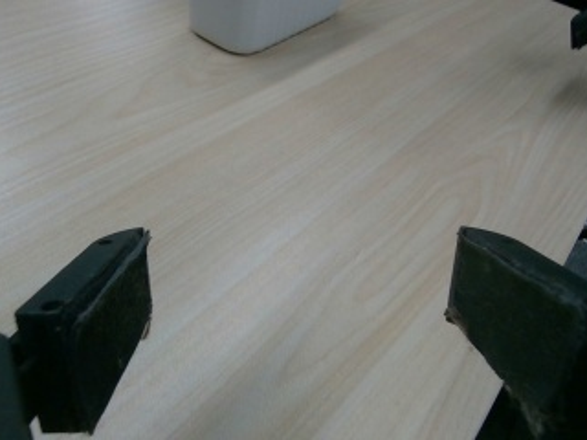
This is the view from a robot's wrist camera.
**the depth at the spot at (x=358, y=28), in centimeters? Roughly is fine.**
38 centimeters

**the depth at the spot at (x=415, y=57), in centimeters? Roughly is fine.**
36 centimeters

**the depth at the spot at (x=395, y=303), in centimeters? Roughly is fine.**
19 centimeters

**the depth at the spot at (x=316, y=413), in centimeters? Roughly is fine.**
15 centimeters

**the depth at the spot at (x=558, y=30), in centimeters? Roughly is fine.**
47 centimeters

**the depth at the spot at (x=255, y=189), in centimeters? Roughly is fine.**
21 centimeters

